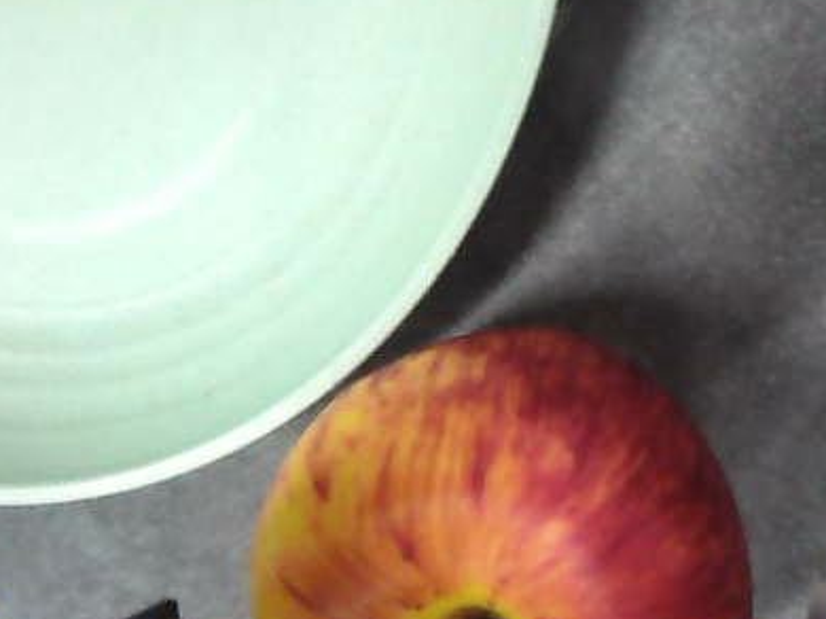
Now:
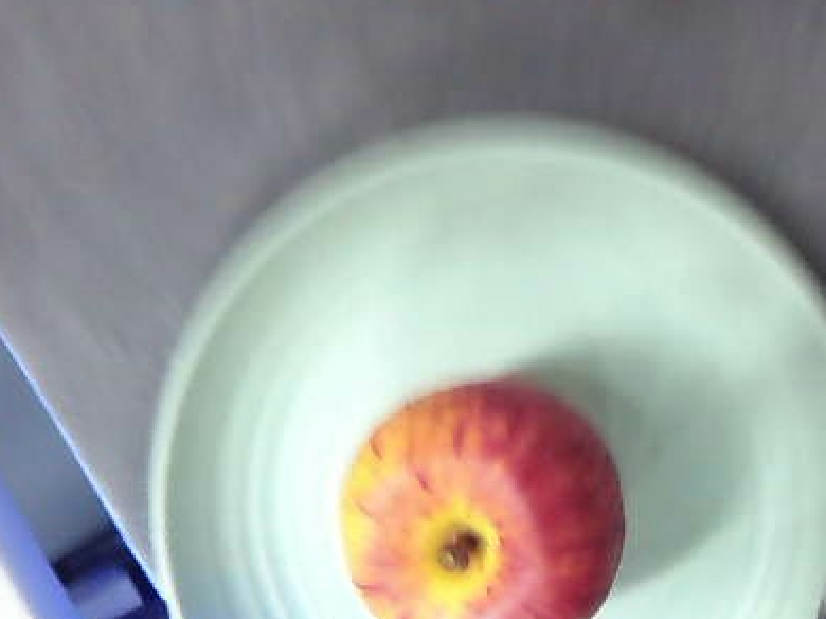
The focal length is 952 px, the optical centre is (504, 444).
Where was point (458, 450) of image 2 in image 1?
moved
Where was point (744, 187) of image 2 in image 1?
out of view
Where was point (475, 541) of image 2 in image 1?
moved
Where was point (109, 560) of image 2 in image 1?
out of view
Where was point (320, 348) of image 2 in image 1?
out of view
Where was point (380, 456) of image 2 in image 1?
moved
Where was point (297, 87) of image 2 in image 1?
out of view
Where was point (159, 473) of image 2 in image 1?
out of view
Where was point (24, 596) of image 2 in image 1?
out of view
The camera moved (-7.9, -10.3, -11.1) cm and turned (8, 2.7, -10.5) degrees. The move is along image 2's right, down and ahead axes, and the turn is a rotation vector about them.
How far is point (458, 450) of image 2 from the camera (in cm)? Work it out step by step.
In image 1: it moved, so can't triangulate
Estimated depth ≈ 22.1 cm
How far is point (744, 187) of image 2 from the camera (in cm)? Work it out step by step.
In image 1: out of view, so can't triangulate
Estimated depth ≈ 27.0 cm
